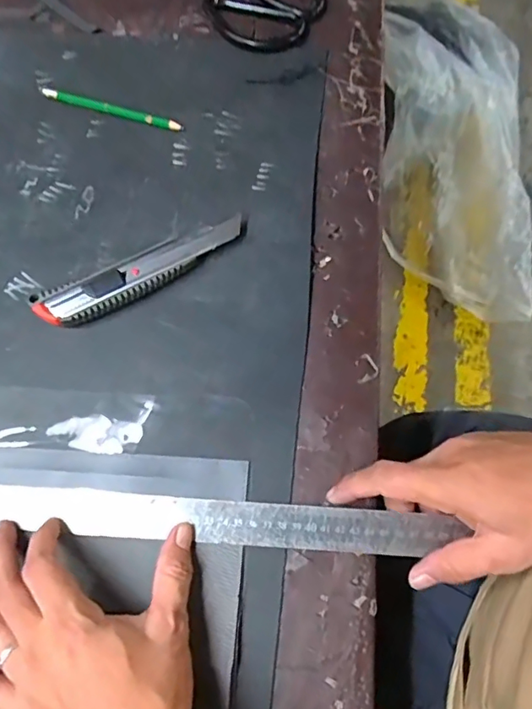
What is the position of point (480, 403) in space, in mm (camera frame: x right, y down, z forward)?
(481, 109, 1183)

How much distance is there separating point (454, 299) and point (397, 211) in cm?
25.4

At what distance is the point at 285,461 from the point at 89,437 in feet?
0.469

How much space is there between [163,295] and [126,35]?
0.290 metres

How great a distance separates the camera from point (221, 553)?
0.355 metres

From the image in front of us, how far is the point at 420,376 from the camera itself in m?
1.203

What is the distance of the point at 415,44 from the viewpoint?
1.205m

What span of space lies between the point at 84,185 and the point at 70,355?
0.156 metres

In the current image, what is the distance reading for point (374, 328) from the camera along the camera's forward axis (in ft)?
1.337

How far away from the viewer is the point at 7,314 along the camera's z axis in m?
0.418

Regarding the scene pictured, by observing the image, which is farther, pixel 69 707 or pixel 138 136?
pixel 138 136

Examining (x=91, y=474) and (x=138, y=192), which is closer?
(x=91, y=474)

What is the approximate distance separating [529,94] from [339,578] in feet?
5.324

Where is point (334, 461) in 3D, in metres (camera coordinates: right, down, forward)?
(0.049, 0.076, 0.374)

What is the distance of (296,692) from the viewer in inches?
13.07

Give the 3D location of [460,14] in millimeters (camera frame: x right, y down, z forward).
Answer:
(474, -828, 1287)

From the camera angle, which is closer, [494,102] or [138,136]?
[138,136]

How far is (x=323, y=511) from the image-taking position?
14.22 inches

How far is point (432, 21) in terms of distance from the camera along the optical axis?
131.8 centimetres

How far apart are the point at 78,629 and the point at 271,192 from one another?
346mm

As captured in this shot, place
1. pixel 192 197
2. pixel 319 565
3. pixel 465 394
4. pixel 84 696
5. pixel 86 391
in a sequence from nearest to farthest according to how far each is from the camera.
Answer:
pixel 84 696 → pixel 319 565 → pixel 86 391 → pixel 192 197 → pixel 465 394

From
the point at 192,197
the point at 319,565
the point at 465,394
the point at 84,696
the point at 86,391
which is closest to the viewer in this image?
the point at 84,696

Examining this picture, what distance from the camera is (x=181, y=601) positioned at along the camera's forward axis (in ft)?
1.063
